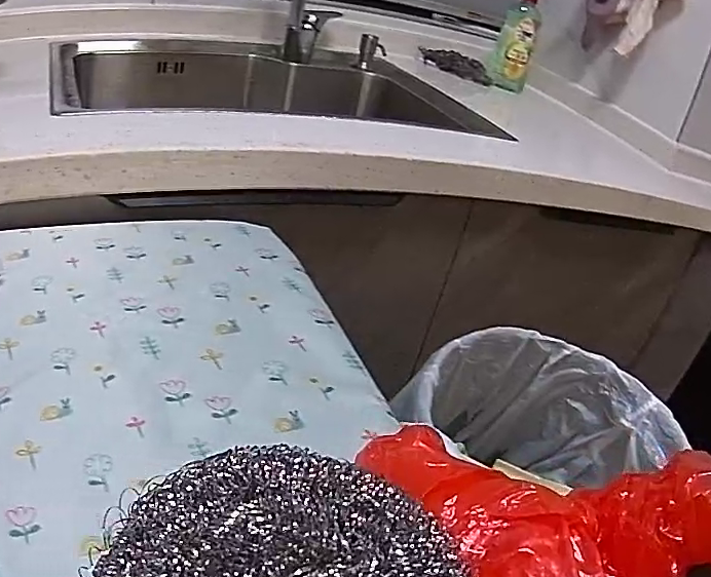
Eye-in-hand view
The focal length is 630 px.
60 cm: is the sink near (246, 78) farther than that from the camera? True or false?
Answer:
True.
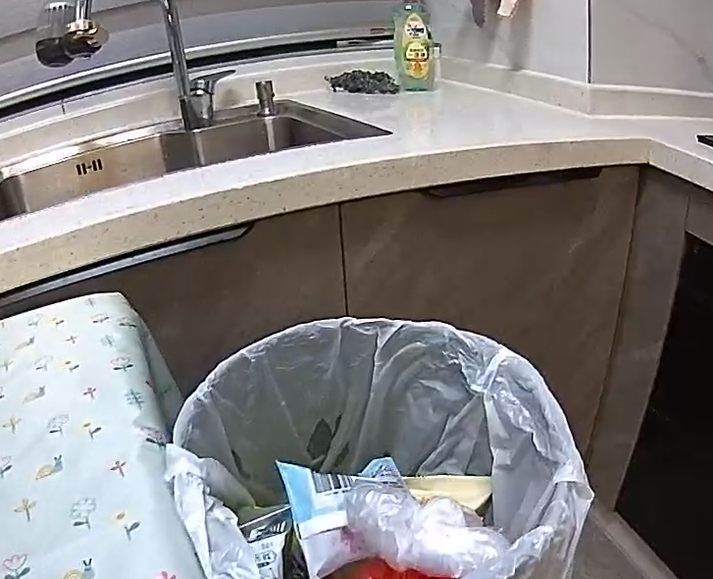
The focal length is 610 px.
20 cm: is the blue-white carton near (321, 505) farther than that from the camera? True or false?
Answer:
True.
